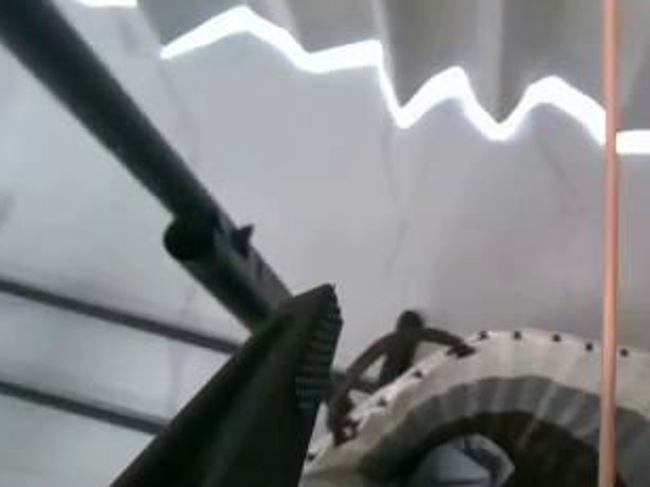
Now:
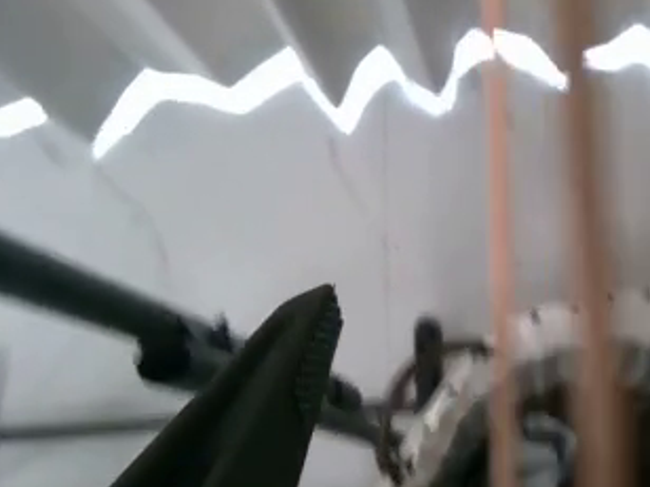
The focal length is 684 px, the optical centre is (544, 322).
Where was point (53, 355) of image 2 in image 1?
[54, 221]
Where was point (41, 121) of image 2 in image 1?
[128, 5]
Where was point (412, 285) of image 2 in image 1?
[411, 275]
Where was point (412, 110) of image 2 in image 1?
[468, 128]
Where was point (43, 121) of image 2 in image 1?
[130, 6]
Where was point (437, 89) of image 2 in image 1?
[500, 119]
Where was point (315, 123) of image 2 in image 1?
[375, 107]
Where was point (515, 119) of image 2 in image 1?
[560, 162]
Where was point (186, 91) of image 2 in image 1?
[269, 35]
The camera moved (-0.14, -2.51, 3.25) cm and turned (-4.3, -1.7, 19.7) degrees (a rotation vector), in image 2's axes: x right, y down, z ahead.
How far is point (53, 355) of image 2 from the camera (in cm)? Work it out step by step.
Match in image 1: (54, 221)
Lens distortion: too large to triangulate
Estimated depth ≈ 108.2 cm
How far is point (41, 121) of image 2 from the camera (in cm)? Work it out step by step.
Match in image 1: (128, 5)
Lens distortion: too large to triangulate
Estimated depth ≈ 116.6 cm
